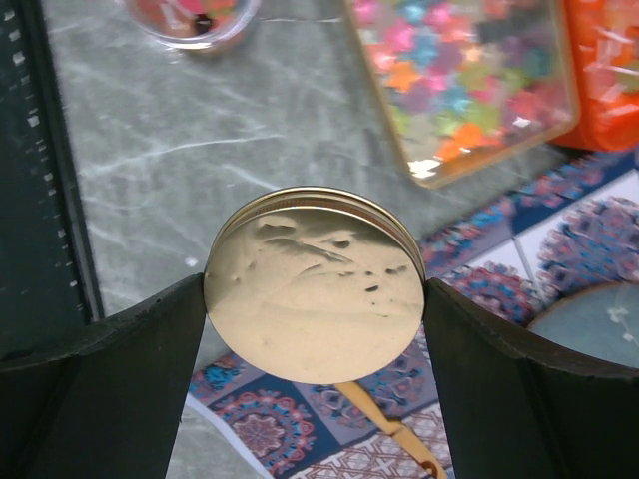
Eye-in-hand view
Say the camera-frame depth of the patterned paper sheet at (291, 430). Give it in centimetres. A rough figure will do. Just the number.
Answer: 37
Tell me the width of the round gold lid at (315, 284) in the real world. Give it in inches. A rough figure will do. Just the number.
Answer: 3
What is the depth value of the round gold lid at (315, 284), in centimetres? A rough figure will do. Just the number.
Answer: 13
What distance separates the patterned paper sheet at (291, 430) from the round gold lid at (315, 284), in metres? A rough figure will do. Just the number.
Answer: 0.29
